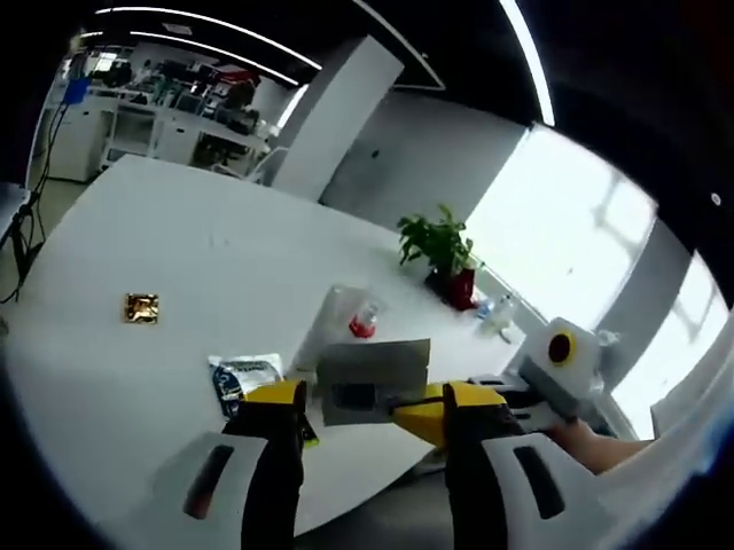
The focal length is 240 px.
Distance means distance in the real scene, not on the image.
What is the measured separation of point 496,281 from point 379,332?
77.76 inches

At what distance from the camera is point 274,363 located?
34.3 cm

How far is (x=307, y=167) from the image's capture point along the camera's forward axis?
2716 millimetres

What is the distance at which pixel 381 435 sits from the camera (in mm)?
331

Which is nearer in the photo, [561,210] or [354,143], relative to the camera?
[561,210]

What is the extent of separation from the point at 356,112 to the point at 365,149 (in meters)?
0.889

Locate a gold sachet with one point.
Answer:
(142,307)

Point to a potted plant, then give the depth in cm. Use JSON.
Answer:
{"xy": [442, 245], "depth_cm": 100.4}

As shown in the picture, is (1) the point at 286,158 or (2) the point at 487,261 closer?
(2) the point at 487,261

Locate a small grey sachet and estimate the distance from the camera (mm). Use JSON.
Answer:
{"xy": [373, 378], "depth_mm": 128}

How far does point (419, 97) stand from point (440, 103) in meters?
0.424

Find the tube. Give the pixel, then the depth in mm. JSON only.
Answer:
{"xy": [327, 332], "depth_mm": 301}

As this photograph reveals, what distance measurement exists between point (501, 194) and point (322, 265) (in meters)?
2.279

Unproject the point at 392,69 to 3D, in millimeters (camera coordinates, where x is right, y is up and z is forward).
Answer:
(261, 2586, 2242)

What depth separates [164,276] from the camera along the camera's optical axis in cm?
32.3

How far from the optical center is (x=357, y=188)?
3.436m

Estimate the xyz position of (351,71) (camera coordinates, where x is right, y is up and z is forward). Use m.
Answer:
(-0.238, 2.340, 2.070)

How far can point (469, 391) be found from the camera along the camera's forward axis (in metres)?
0.091

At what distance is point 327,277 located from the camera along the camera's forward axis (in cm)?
67.4

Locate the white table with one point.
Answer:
(126, 229)

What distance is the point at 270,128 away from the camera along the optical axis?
3.796 m
